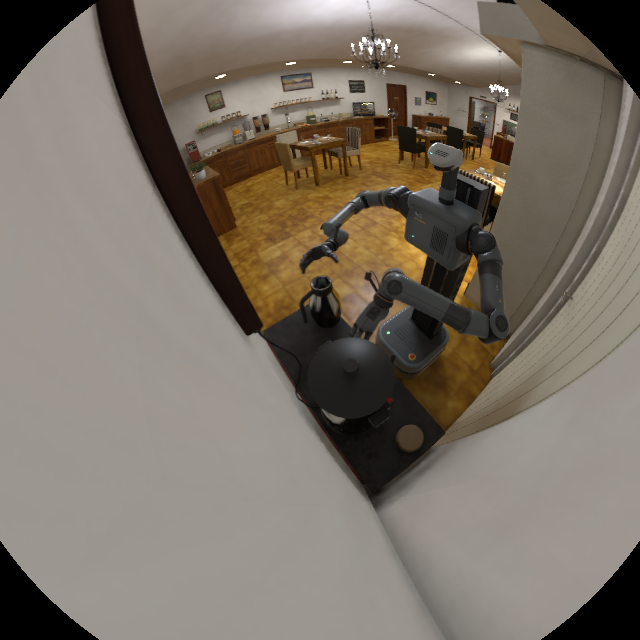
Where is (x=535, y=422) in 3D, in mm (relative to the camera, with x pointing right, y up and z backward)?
(280, -133, -191)

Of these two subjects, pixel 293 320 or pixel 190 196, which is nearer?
pixel 190 196

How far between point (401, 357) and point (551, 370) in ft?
3.330

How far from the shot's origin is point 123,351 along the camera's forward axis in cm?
3.2

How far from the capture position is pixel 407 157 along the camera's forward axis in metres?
4.575

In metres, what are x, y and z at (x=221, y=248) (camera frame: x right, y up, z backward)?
(-0.099, 0.072, -0.215)

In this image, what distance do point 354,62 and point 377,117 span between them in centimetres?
207.1

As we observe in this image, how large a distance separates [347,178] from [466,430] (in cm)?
438.5

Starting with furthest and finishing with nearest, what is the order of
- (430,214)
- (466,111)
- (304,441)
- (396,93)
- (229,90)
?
(466,111)
(396,93)
(229,90)
(430,214)
(304,441)

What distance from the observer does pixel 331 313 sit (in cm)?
88.4

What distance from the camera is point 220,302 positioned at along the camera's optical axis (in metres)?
0.234

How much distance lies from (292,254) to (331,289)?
75.46 inches

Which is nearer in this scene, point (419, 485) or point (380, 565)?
point (380, 565)

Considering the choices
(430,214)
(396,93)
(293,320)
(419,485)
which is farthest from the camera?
(396,93)

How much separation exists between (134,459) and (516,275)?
202.9 cm

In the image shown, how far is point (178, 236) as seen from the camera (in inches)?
6.24

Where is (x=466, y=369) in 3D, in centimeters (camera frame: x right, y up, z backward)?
(113.3, -38.3, -154.1)

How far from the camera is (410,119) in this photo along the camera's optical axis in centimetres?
607.6

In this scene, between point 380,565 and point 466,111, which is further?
point 466,111

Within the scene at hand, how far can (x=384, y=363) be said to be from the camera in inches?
20.32

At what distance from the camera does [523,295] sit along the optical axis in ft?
4.363

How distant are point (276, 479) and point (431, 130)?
6430mm

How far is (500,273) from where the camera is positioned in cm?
58.1
